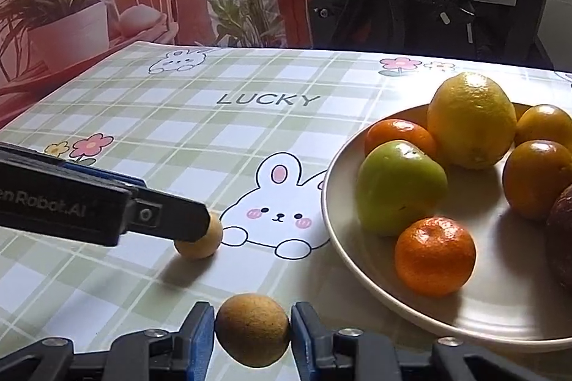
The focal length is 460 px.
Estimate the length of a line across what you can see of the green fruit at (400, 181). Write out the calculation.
True size ≈ 4.8 cm
Endpoints: (362, 228), (424, 153)
Size in the image = √((424 - 362)² + (228 - 153)²) = 97 px
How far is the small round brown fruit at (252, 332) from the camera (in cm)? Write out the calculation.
True size ≈ 2.2 cm
Endpoints: (252, 293), (252, 367)
Size in the image = 367 - 293 = 74 px
Distance = focal length × true size / size in the image = 460 × 2.2 / 74 = 13.7 cm
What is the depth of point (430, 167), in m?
0.20
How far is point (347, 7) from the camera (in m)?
1.14
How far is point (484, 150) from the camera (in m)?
0.23
